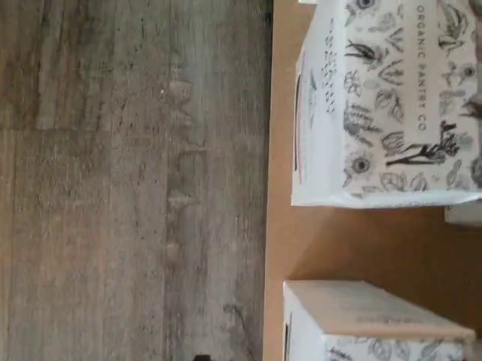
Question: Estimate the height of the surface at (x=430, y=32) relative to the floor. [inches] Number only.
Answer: 10.1

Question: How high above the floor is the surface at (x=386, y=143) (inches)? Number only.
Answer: 10.1

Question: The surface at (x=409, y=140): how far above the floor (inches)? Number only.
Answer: 10.2

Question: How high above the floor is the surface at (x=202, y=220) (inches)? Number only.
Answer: 0.0

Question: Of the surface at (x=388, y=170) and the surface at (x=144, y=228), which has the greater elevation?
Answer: surface at (x=388, y=170)

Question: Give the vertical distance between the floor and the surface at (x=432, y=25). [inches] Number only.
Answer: 10.1

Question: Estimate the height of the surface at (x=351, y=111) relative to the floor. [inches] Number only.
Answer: 10.0

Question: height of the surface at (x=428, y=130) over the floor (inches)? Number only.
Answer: 10.2

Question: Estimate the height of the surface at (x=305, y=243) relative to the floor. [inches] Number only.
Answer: 2.8

